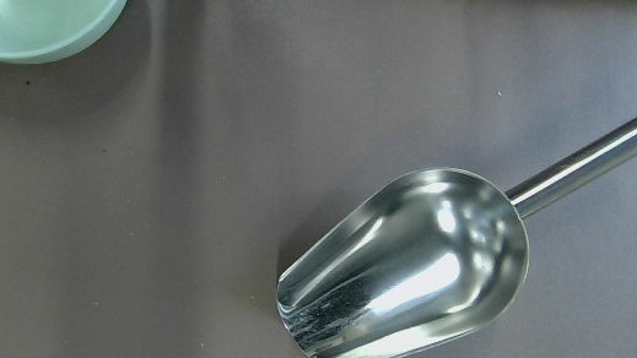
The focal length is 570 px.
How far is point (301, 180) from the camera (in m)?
0.36
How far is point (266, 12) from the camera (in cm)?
36.2
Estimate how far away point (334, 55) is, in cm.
36.2
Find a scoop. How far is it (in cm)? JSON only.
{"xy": [427, 260], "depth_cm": 33.3}
